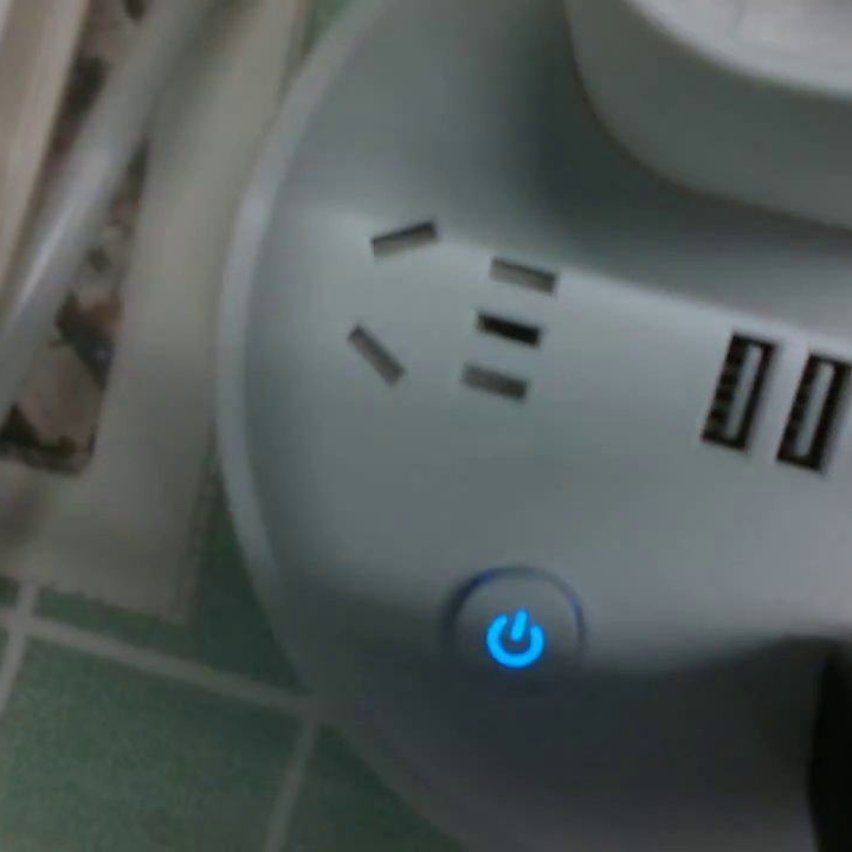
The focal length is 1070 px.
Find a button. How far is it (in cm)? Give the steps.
Pixel: (516, 619)
Opposite edges: (451, 623), (581, 623)
Apparent size = 581 − 451 = 130 px
True size ≈ 1.5 cm
Distance from the camera = focal length × true size / apparent size = 1070 × 1.5 / 130 = 12.3 cm
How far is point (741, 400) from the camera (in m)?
0.12
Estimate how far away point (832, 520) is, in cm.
12.2
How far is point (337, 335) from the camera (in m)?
0.12
